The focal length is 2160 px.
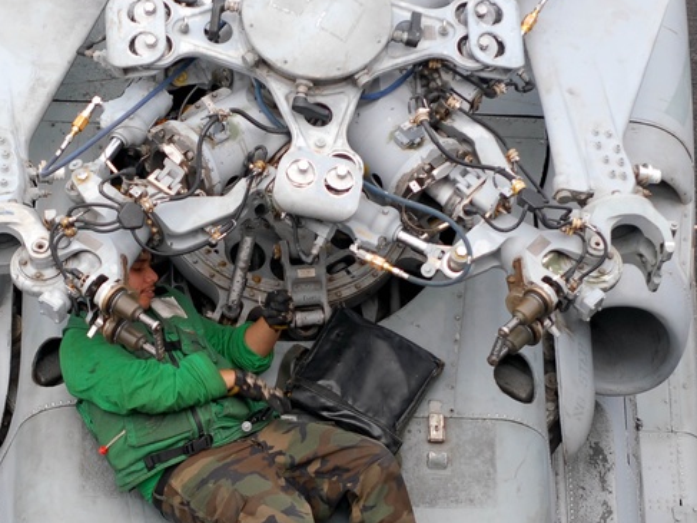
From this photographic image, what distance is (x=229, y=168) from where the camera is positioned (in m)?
8.08

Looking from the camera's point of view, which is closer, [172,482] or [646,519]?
[172,482]

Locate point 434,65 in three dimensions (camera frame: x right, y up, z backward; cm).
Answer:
(32, 74, -819)

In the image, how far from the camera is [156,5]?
8048 mm

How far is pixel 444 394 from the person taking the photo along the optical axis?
338 inches

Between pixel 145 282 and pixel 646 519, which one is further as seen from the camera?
pixel 646 519

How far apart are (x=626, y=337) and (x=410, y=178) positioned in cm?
146

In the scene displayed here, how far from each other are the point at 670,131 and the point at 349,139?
5.50ft

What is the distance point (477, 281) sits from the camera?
878 centimetres

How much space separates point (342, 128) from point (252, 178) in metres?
0.38

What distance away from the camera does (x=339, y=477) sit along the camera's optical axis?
811 centimetres

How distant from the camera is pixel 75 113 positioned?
911 cm

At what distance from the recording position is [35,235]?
7889 mm

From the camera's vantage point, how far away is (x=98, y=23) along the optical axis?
8989 millimetres

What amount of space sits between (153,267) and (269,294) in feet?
1.57

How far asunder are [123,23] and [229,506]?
183 centimetres

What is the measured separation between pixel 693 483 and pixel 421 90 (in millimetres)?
2765

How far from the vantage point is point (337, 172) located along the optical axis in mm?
7808

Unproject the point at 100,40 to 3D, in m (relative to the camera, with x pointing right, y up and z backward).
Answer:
(-1.01, 0.90, -8.79)

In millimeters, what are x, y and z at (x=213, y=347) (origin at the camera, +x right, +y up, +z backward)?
(-522, -333, -8382)
